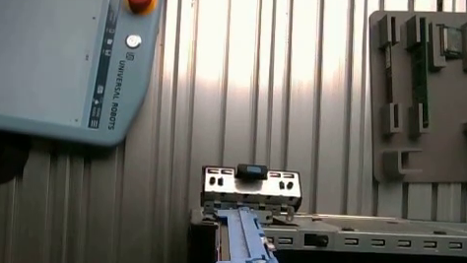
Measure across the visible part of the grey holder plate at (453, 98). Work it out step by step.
Real size ≈ 21.5 cm
Edges: (451, 13), (451, 181)
Size in the image = 181 - 13 = 168 px
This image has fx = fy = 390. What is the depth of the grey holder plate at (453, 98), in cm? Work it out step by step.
Depth = focal length · real size / size in the image = 390 · 21.5 / 168 = 49.9 cm
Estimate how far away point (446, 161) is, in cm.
48.8
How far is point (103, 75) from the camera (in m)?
0.443
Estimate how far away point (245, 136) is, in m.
0.482
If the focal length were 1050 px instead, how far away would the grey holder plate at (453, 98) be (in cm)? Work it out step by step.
Depth = focal length · real size / size in the image = 1050 · 21.5 / 168 = 134.4 cm
